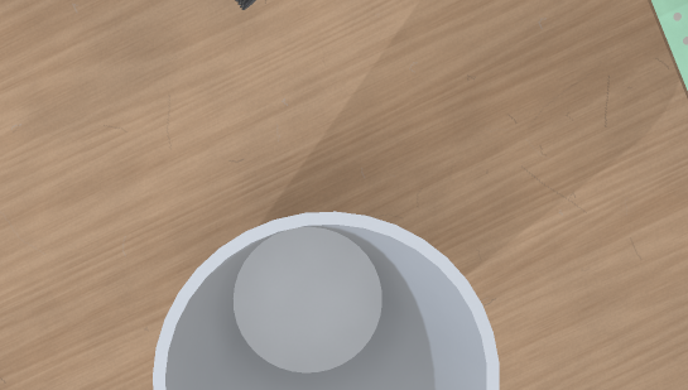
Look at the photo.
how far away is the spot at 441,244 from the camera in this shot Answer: 293 millimeters
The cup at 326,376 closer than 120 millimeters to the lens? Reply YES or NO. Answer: NO
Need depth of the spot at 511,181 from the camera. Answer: 293 millimeters
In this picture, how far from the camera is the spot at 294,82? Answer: 283 millimeters
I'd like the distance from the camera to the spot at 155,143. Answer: 281 millimeters
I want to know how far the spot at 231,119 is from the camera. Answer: 282 millimeters
